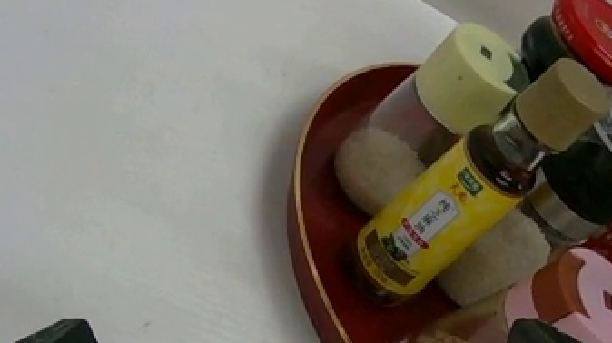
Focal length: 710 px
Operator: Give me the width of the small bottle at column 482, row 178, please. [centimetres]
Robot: 3.6 centimetres
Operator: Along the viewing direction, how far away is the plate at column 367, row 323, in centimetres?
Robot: 36.0 centimetres
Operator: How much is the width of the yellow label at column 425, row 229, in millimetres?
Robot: 39 millimetres
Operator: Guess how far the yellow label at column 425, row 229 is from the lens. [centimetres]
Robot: 32.4 centimetres
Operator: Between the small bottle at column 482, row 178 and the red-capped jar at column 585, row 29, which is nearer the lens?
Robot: The small bottle
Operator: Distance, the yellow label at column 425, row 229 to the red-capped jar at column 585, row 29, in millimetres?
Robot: 133 millimetres
